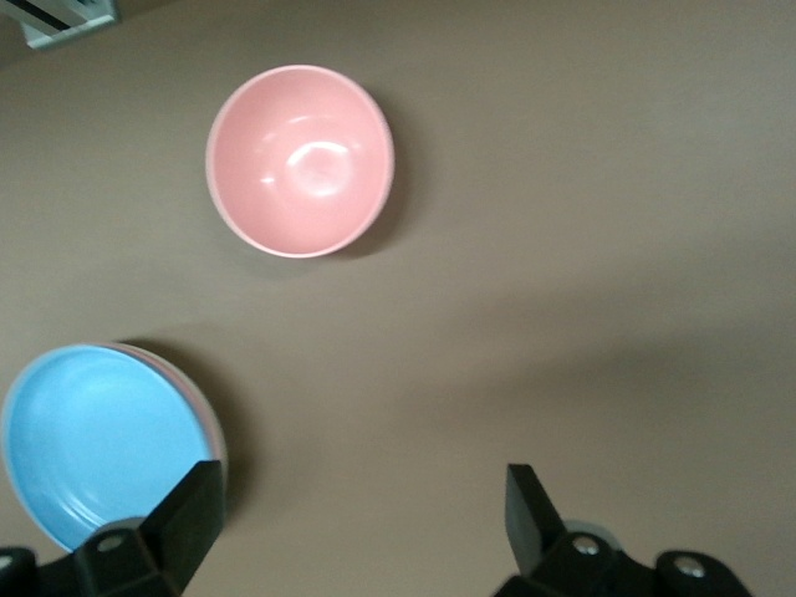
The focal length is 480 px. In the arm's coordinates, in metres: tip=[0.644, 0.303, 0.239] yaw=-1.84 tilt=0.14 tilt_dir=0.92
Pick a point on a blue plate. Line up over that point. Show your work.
Blue plate: pixel (101, 435)
Where the gripper would land: (422, 354)
Gap right in the picture ≈ -0.284 m
Gap up in the picture ≈ -0.074 m
Picture right, in the arm's axes = (cos(yaw), sin(yaw)) = (cos(-1.84), sin(-1.84)) = (-0.266, -0.964)
Picture up, in the arm's axes = (-sin(yaw), cos(yaw)) = (0.964, -0.266)
Move = gap right * picture right + gap up * picture up = -0.284 * (-0.266, -0.964) + (-0.074) * (0.964, -0.266) = (0.004, 0.293) m
New position = tip + move = (0.644, 0.303) + (0.004, 0.293) = (0.648, 0.596) m
Length of the move = sqrt(0.004^2 + 0.293^2) = 0.293 m
Lined up to begin with (within 0.02 m)? 0.293 >= 0.02, so no
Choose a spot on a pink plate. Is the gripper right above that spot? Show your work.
Pink plate: pixel (300, 146)
Where the gripper would land: (422, 354)
Gap right in the picture ≈ -0.094 m
Gap up in the picture ≈ 0.167 m
Picture right, in the arm's axes = (cos(yaw), sin(yaw)) = (cos(-1.84), sin(-1.84)) = (-0.266, -0.964)
Picture up, in the arm's axes = (-sin(yaw), cos(yaw)) = (0.964, -0.266)
Move = gap right * picture right + gap up * picture up = -0.094 * (-0.266, -0.964) + 0.167 * (0.964, -0.266) = (0.186, 0.046) m
New position = tip + move = (0.644, 0.303) + (0.186, 0.046) = (0.830, 0.349) m
Length of the move = sqrt(0.186^2 + 0.046^2) = 0.192 m
Lined up (within 0.02 m)? 0.192 >= 0.02, so no
